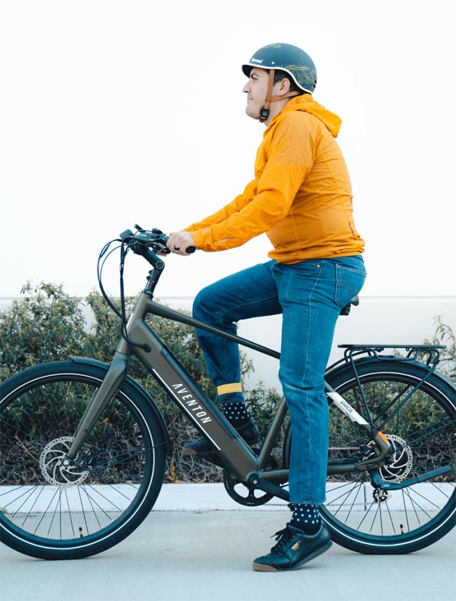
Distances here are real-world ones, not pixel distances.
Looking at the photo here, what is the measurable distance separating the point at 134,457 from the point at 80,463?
154cm

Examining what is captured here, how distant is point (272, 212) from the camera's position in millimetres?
3504

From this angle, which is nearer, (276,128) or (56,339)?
(276,128)

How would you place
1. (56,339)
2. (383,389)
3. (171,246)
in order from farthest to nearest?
(56,339) → (383,389) → (171,246)

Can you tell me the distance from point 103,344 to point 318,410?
224 cm

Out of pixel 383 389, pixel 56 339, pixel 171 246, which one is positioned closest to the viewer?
pixel 171 246

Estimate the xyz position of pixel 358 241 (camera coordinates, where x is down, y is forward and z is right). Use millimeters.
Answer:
(-247, 3803, 544)

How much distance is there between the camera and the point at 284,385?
3.74m

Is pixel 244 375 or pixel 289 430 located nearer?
pixel 289 430

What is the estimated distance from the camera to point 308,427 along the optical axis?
12.1 feet

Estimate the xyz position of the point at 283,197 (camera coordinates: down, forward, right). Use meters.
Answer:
(-0.40, 3.50, 0.21)

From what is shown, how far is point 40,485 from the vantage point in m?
4.73

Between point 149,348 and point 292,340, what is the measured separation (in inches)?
23.9

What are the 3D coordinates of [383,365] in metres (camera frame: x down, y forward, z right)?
(0.28, 3.97, 0.68)

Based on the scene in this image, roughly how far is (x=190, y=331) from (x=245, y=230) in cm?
221

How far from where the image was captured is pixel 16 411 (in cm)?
492

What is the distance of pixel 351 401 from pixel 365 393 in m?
0.63

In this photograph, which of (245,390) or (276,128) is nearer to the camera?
(276,128)

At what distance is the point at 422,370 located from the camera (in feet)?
13.1

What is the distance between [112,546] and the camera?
390 cm

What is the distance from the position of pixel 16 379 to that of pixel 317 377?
124cm

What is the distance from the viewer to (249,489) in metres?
3.83

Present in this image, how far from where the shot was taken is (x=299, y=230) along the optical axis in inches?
147
